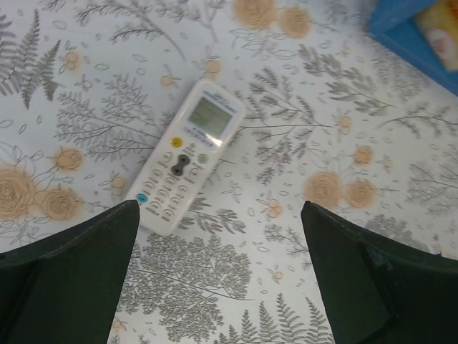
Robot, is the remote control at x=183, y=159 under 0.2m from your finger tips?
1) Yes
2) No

1) Yes

